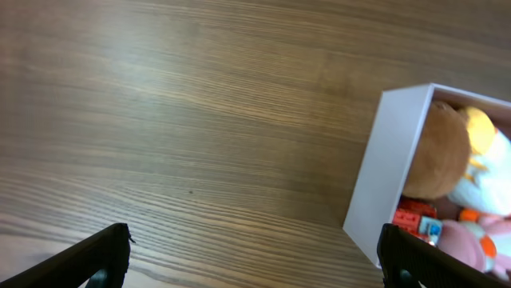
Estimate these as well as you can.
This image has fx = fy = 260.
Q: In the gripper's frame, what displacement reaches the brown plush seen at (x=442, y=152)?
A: 18.8 cm to the right / 4.8 cm down / 15.8 cm forward
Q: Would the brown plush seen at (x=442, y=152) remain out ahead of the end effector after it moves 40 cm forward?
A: no
